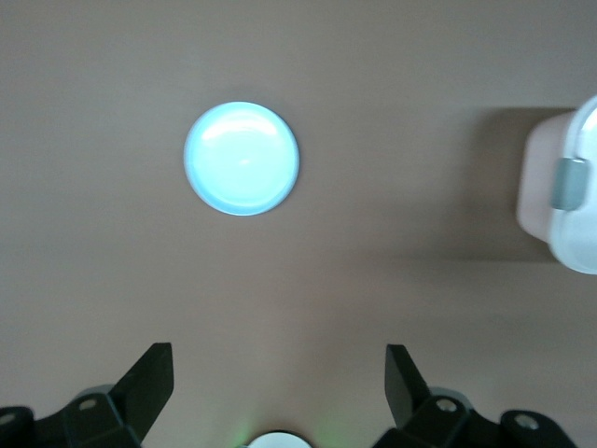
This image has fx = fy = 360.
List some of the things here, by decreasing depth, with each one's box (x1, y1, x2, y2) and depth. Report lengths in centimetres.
light blue round lid: [184, 102, 299, 216]; 60.5 cm
light blue round lid: [549, 96, 597, 274]; 46.3 cm
white round object: [518, 96, 597, 274]; 45.6 cm

